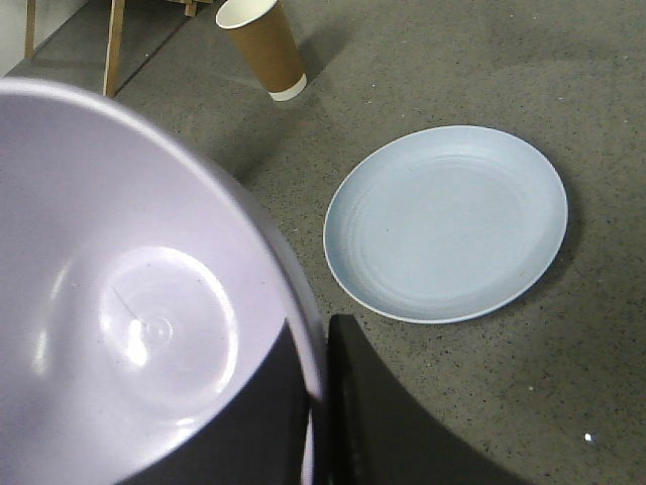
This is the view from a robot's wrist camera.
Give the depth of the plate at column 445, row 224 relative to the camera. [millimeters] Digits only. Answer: 470
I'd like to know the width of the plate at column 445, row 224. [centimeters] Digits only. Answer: 21.8
